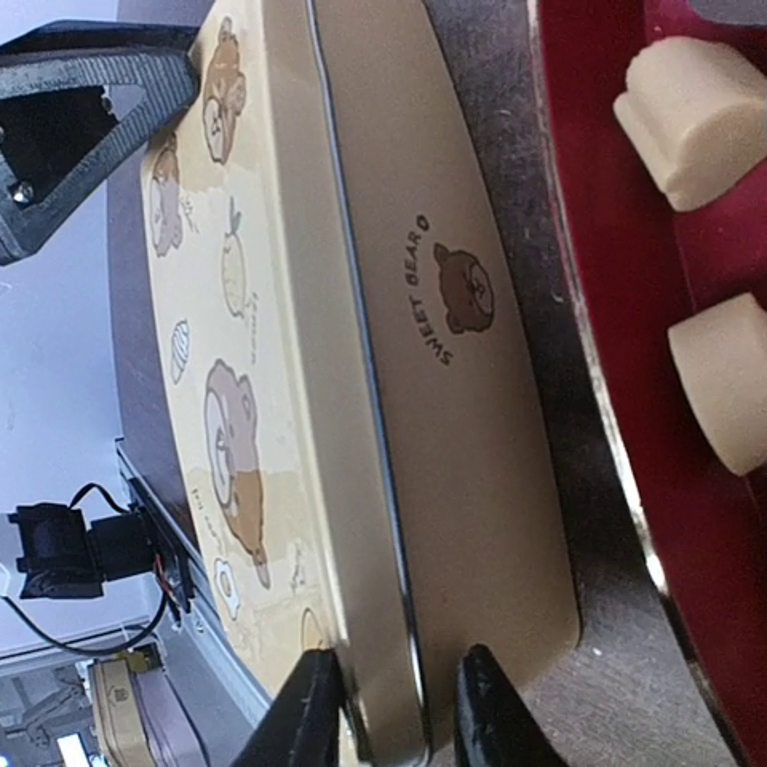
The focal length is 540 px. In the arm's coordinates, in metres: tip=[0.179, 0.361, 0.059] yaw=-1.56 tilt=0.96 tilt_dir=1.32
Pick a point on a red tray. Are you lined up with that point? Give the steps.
Red tray: pixel (652, 267)
Going straight down, the gripper lands at: (396, 669)
Gap right in the image ≈ 0.023 m
Gap up in the image ≈ 0.073 m
Image right, in the arm's axes = (cos(yaw), sin(yaw)) = (cos(-1.56), sin(-1.56)) = (0.011, -1.000)
Image up, in the arm's axes = (-sin(yaw), cos(yaw)) = (1.000, 0.011)
Move = gap right * image right + gap up * image up = 0.023 * (0.011, -1.000) + 0.073 * (1.000, 0.011) = (0.073, -0.022) m
Target = tip + move = (0.179, 0.361) + (0.073, -0.022) = (0.252, 0.339) m
Distance to move = sqrt(0.073^2 + (-0.022)^2) = 0.076 m
Lined up (within 0.02 m)? 0.076 >= 0.02, so no
